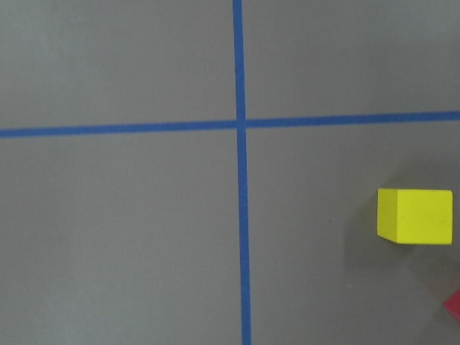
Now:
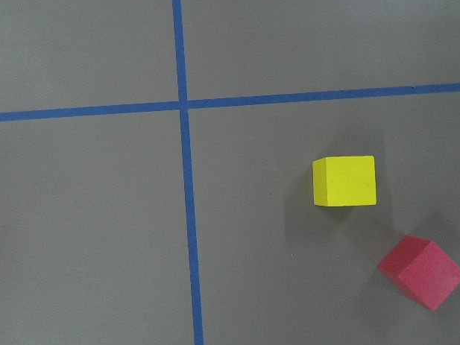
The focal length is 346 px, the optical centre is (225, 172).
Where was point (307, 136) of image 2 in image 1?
[373, 161]
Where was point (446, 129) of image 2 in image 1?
out of view
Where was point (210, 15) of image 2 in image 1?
[273, 28]
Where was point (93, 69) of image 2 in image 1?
[150, 84]
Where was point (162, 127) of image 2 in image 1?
[219, 146]
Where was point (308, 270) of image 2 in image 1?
[367, 304]
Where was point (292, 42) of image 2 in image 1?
[361, 58]
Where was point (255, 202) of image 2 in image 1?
[313, 229]
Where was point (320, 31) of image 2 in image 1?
[393, 47]
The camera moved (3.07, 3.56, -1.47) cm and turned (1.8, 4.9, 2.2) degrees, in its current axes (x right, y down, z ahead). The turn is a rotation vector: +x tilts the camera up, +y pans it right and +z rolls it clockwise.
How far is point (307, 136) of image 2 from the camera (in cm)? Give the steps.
Same point in image 1: (373, 161)
Lens distortion: small
Without the rotation = (373, 161) rotated by (-1.8, -4.9, -2.2) degrees = (339, 167)
Disparity in x = 339 - 307 = 32 px
Pixels from centre = 339 - 225 = 114 px
Depth = (focal length × move right - pixels from centre × move ahead) / disparity = (346 × 3.07 - 114 × (-1.47)) / 32 = (1062.22 - (-167.58)) / 32 = 1229.8 / 32 = 38.4 cm
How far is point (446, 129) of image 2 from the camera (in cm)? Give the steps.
Same point in image 1: out of view, so can't triangulate
Estimated depth ≈ 39.7 cm
